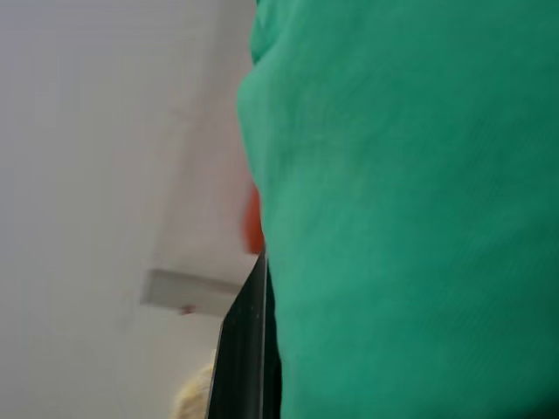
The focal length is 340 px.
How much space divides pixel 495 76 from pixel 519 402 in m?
0.047

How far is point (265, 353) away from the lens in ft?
0.211

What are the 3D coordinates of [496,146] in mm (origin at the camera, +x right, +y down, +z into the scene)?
(33, -9, 51)

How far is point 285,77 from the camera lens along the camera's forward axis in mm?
68

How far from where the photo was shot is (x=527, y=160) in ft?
0.164

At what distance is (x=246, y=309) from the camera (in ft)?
0.240

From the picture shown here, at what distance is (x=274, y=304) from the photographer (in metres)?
0.067

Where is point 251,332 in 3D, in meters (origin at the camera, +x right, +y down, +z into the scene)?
(-0.006, 0.025, 0.069)

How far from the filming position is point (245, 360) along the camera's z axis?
69 millimetres

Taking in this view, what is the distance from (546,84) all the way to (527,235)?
24 mm

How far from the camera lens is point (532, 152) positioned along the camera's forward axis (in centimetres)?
5.0

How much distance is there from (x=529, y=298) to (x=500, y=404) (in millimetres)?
15

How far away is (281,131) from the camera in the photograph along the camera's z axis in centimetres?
6.9

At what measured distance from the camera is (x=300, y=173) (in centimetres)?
6.6

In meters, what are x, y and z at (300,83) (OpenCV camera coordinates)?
(0.004, -0.024, 0.066)
